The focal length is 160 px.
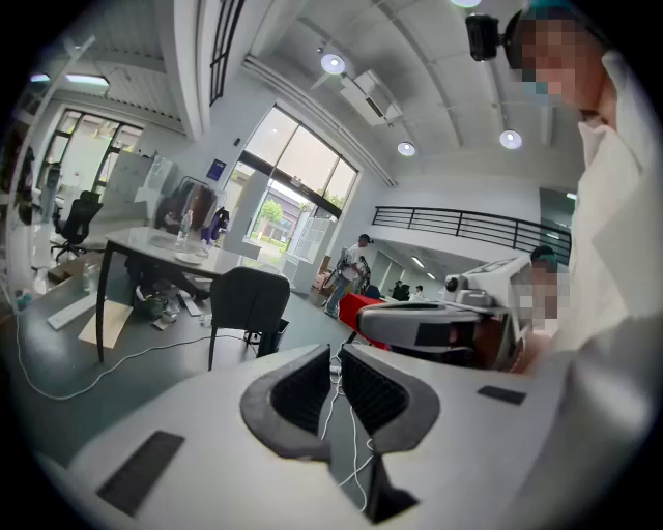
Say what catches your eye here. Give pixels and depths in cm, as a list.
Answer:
- dark chair (249, 299): 74.9 cm

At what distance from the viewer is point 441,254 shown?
162.29 inches

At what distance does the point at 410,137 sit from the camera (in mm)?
3991

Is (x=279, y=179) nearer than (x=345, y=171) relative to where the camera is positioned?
Yes

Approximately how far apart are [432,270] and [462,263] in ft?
6.267

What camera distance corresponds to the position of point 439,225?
4.012 m

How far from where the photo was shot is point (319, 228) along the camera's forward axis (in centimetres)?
385.8

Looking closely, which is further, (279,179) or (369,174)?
(369,174)

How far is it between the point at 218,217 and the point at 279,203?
2.020 m

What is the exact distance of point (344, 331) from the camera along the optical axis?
102.11 inches

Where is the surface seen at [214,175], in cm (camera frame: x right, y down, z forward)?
(-266.6, -202.1, 272.3)

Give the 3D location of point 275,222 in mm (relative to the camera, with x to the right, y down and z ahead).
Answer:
(-1807, -1331, 4561)

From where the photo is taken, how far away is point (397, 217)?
5.140m

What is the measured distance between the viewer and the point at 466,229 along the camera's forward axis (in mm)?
3434

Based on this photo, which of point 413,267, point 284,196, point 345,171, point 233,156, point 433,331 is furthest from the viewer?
point 413,267

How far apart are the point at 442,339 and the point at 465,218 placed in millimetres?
5064

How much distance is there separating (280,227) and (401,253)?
4939 millimetres

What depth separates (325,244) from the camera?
3.770 m
